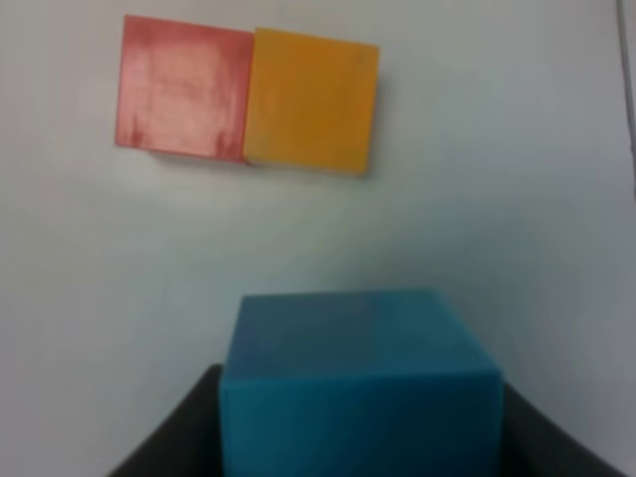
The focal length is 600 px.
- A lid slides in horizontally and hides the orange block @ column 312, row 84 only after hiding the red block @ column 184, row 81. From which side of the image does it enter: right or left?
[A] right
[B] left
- B
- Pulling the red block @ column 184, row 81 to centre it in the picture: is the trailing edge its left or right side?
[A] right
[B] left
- B
